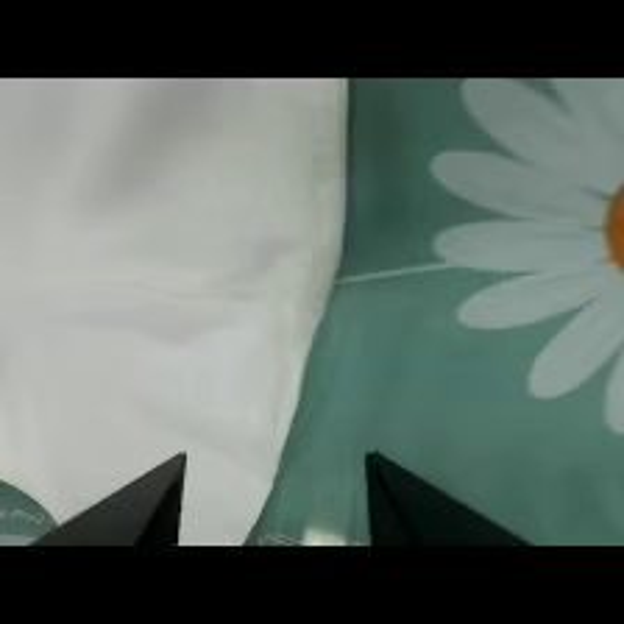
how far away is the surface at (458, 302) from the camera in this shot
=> 0.193 metres.
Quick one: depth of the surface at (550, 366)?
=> 0.192 metres.
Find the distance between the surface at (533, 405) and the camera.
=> 0.202 metres.
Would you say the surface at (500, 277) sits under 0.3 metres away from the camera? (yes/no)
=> Yes.
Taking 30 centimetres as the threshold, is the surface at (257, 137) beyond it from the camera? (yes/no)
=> No.
